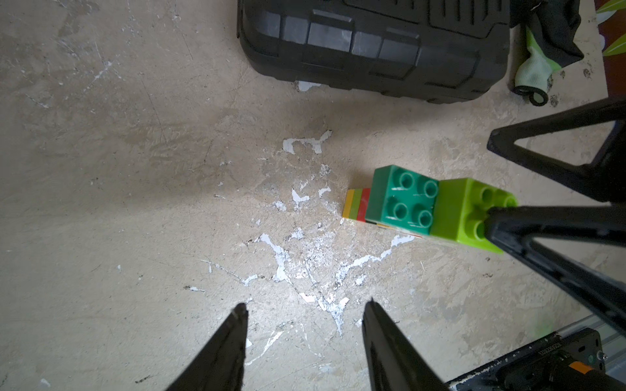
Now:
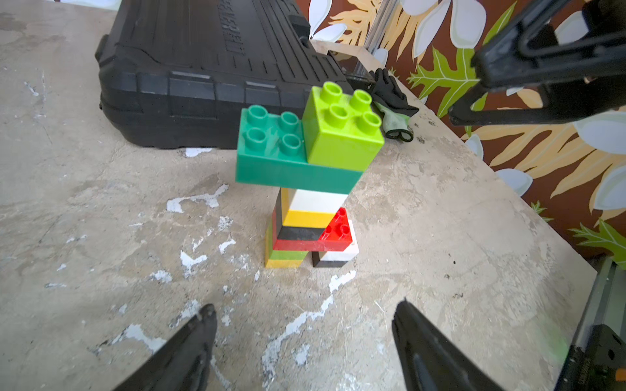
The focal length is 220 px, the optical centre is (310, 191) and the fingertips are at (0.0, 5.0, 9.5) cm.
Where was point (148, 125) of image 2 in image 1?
[278, 66]
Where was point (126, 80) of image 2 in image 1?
[271, 23]
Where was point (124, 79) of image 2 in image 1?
[269, 22]
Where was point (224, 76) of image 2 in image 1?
[365, 17]
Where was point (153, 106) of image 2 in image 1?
[288, 52]
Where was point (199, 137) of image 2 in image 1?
[317, 78]
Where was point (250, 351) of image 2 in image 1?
[329, 268]
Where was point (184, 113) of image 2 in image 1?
[313, 60]
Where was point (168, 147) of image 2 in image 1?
[285, 79]
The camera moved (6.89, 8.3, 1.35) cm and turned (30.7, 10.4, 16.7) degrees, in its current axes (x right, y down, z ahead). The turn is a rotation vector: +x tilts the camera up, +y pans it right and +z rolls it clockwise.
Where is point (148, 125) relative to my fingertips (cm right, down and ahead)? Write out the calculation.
Match in image 1: (278, 66)
Lens distortion: small
Corrected for the turn = (278, 66) rotated by (-30.7, -10.4, -16.7) degrees = (226, 210)
Shift in y = 210 - 125 = 85 px
Pixels from centre = 210 - 191 = 19 px
Depth = (focal length * move down - pixels from centre * move ahead) / shift = (220 * 8.3 - 19 * 1.35) / 85 = (1826 - 25.65) / 85 = 1800.35 / 85 = 21.2 cm
Right of the camera ~ -15.6 cm
Down from the camera ~ -6.0 cm
From the fingertips = (right, down, depth) - fingertips = (-15.6, -6.0, 21.2) - (0.0, 5.0, 9.5) = (-15.6, -11.0, 11.7) cm
Would the fingertips close on that exact spot? no
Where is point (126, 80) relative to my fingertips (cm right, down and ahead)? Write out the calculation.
Match in image 1: (271, 23)
Lens distortion: small
Corrected for the turn = (271, 23) rotated by (-30.7, -10.4, -16.7) degrees = (215, 180)
Shift in y = 180 - 80 = 100 px
Pixels from centre = 180 - 191 = -11 px
Depth = (focal length * move down - pixels from centre * move ahead) / shift = (220 * 8.3 - (-11) * 1.35) / 100 = (1826 - (-14.85)) / 100 = 1840.85 / 100 = 18.4 cm
Right of the camera ~ -15.4 cm
Down from the camera ~ -8.8 cm
From the fingertips = (right, down, depth) - fingertips = (-15.4, -8.8, 18.4) - (0.0, 5.0, 9.5) = (-15.4, -13.8, 8.9) cm
Would the fingertips close on that exact spot? no
